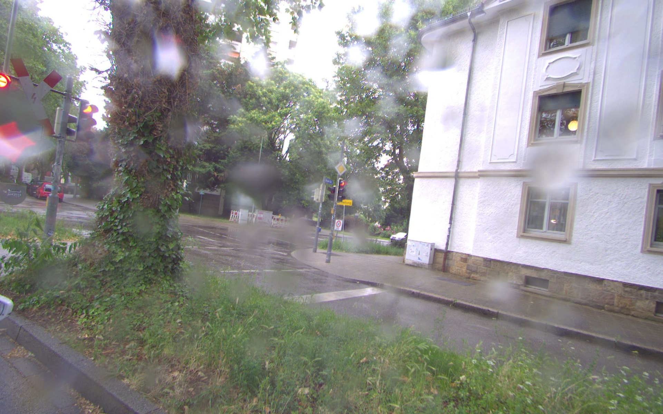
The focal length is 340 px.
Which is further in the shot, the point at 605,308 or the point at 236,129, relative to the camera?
the point at 236,129

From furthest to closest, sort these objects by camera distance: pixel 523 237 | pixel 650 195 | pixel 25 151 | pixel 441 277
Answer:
pixel 25 151 > pixel 441 277 > pixel 523 237 > pixel 650 195

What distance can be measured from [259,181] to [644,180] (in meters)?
30.7

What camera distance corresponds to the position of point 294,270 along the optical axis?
10.3 m

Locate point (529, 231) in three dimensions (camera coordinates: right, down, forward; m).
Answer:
(6.58, 0.48, 11.38)

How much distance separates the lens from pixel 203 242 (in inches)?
542

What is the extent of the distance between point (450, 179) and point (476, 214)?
1.89m

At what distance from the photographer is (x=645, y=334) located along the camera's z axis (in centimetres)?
731

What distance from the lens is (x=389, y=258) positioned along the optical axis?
16267mm

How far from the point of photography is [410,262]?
562 inches

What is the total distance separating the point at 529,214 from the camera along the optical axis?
11.5 metres

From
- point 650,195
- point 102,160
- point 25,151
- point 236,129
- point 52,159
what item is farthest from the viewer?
point 25,151

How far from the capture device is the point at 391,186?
22.0 meters

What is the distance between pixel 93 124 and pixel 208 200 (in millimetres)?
42958

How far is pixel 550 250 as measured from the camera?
35.2 feet

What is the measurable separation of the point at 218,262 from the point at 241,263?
2.32ft

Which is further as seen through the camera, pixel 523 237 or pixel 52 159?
pixel 523 237

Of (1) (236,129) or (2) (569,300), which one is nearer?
(2) (569,300)

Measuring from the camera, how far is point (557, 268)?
415 inches

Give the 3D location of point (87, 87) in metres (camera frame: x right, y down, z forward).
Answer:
(-4.94, -2.49, 6.85)

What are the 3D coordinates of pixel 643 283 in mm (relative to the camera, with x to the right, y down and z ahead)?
(8290, 1727, 9098)

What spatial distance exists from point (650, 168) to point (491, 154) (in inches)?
170

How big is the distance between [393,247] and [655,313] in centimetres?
1610
